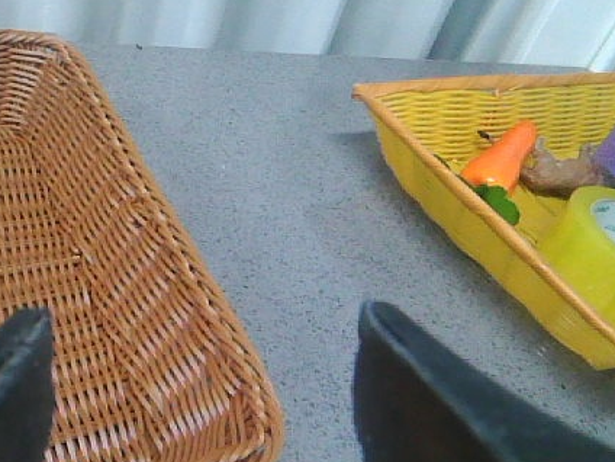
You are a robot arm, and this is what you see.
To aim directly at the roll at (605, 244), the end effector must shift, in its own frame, down.
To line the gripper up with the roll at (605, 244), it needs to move 27 cm right.
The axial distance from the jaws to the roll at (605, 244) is 33 cm.
